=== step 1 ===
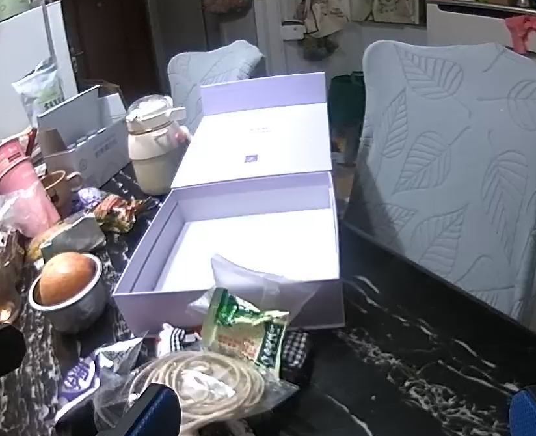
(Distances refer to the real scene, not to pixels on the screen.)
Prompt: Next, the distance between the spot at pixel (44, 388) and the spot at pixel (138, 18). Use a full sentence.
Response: The straight-line distance between the spot at pixel (44, 388) and the spot at pixel (138, 18) is 4.01 m.

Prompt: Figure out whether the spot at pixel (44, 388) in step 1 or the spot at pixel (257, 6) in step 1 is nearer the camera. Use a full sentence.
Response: Depth-wise, of the spot at pixel (257, 6) in step 1 and the spot at pixel (44, 388) in step 1, the nearer is the spot at pixel (44, 388) in step 1.

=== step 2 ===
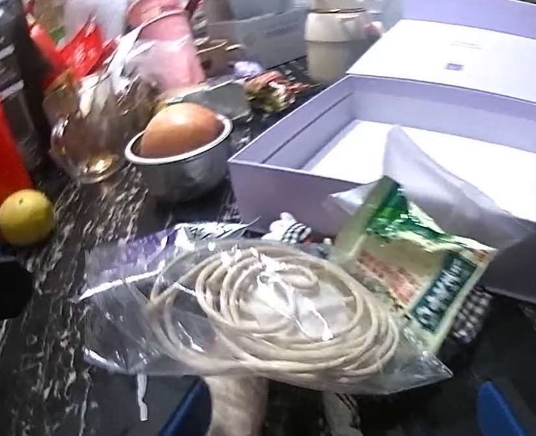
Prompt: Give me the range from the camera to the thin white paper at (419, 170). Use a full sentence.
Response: The thin white paper at (419, 170) sits 0.19 m from the camera.

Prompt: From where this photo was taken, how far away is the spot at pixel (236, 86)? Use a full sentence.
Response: The z-distance from the camera to the spot at pixel (236, 86) is 0.46 m.

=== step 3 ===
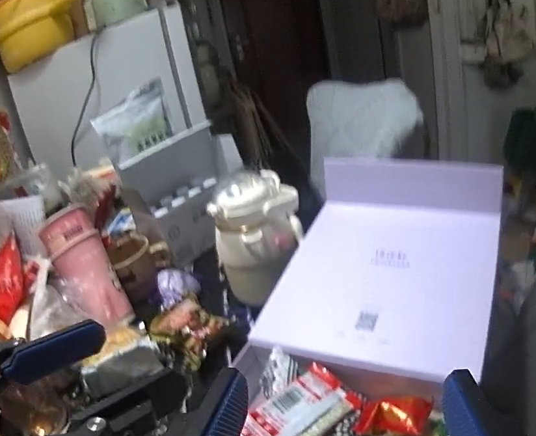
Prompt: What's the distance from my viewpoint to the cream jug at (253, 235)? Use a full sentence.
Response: The camera sees the cream jug at (253, 235) at a depth of 0.46 m.

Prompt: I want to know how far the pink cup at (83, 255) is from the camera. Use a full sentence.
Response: The z-distance from the camera to the pink cup at (83, 255) is 0.50 m.

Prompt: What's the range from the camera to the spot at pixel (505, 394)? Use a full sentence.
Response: Along the camera's viewing axis, the spot at pixel (505, 394) is 0.46 m out.

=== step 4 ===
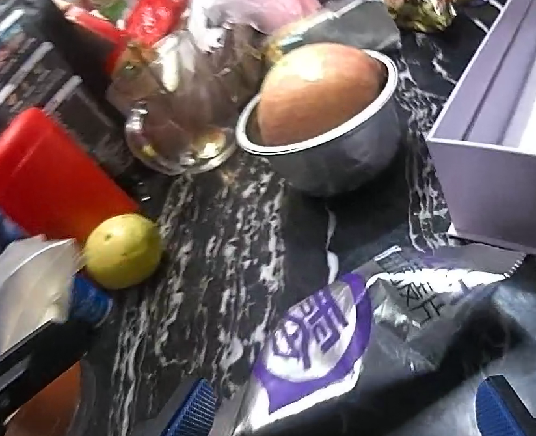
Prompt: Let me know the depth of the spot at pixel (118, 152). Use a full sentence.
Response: Measured from the camera, the spot at pixel (118, 152) is 0.39 m away.

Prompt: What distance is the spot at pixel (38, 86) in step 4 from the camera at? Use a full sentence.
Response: The spot at pixel (38, 86) in step 4 has a depth from the camera of 0.33 m.

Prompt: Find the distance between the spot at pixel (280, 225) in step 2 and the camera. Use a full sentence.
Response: The spot at pixel (280, 225) in step 2 sits 0.21 m from the camera.

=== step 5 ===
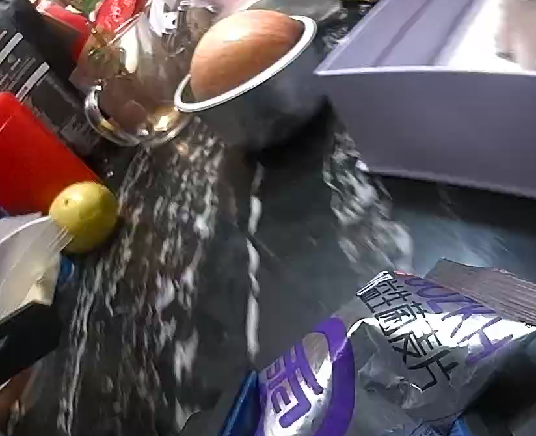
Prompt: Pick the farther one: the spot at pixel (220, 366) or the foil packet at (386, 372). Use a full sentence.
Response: As for the spot at pixel (220, 366) and the foil packet at (386, 372), the farther away is the spot at pixel (220, 366).

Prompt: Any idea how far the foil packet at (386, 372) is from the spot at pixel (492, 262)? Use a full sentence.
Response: Measured in 3D, the distance from the foil packet at (386, 372) to the spot at pixel (492, 262) is 0.07 m.

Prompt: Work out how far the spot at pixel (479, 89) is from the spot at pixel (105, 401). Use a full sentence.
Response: Measured in 3D, the distance from the spot at pixel (479, 89) to the spot at pixel (105, 401) is 0.24 m.

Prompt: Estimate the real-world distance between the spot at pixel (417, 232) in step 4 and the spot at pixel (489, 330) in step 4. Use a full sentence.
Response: As the crow flies, the spot at pixel (417, 232) in step 4 to the spot at pixel (489, 330) in step 4 is 0.07 m.

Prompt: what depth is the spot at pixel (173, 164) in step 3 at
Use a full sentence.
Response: The spot at pixel (173, 164) in step 3 sits 0.69 m from the camera.

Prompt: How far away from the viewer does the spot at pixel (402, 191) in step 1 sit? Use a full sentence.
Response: The camera sees the spot at pixel (402, 191) in step 1 at a depth of 0.68 m.

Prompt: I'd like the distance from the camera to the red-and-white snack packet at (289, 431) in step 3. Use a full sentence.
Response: The red-and-white snack packet at (289, 431) in step 3 appears at a camera distance of 0.28 m.

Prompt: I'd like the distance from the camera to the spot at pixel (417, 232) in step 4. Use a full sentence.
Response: From where the picture was taken, the spot at pixel (417, 232) in step 4 is about 0.19 m away.

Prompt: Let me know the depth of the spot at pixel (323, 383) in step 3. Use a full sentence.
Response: The spot at pixel (323, 383) in step 3 appears at a camera distance of 0.33 m.

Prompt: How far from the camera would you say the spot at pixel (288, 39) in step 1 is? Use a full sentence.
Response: Seen from the camera, the spot at pixel (288, 39) in step 1 lies at a depth of 2.09 m.

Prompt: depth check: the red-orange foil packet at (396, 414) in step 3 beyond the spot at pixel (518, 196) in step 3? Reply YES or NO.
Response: NO.

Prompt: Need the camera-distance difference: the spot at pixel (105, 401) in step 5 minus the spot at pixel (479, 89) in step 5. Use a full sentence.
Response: Depth-wise, the spot at pixel (105, 401) in step 5 exceeds the spot at pixel (479, 89) in step 5 by 0.09 m.

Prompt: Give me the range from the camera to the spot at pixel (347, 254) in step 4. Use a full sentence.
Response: The estimated depth of the spot at pixel (347, 254) in step 4 from the camera is 0.21 m.

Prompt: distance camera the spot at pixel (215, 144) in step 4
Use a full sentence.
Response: Relative to the camera, the spot at pixel (215, 144) in step 4 sits at a depth of 0.34 m.

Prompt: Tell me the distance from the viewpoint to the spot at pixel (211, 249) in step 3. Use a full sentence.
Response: The distance between the lens and the spot at pixel (211, 249) in step 3 is 0.69 m.

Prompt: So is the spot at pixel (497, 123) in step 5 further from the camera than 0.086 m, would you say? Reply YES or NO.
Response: YES.

